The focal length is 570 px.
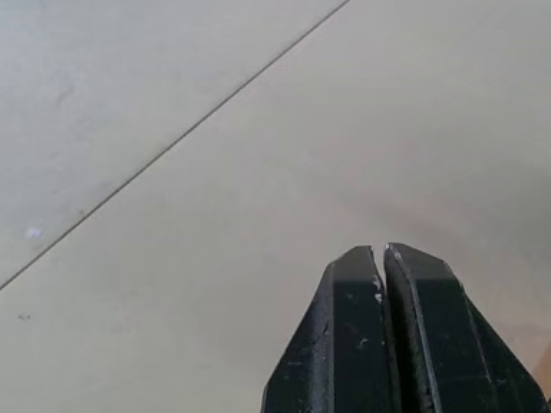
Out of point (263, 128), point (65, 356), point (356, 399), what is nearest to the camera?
point (356, 399)

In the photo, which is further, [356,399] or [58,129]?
[58,129]

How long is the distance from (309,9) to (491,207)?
0.537 feet

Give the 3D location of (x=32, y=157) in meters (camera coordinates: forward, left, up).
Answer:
(0.230, 0.095, 0.019)

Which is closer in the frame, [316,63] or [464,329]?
[464,329]

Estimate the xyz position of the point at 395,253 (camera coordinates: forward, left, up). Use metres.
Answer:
(0.083, -0.018, -0.007)

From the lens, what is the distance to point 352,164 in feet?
0.839

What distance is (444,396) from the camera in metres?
0.059

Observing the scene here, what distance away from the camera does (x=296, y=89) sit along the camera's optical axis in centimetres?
28.6

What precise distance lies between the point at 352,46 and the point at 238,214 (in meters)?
0.141

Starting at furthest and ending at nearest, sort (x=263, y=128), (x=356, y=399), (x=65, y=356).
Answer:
(x=263, y=128) → (x=65, y=356) → (x=356, y=399)

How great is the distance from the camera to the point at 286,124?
0.880 ft

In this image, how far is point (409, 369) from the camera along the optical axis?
0.213 ft

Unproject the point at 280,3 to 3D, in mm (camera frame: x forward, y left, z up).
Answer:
(331, -3, 118)

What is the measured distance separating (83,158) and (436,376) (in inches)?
7.88

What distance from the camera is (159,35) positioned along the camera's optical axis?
293 millimetres

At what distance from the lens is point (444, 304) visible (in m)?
0.069

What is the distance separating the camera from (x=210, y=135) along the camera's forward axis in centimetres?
25.6

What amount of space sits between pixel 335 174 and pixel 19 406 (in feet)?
0.487

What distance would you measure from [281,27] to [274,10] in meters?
0.016

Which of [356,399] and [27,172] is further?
[27,172]

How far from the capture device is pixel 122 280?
203 millimetres
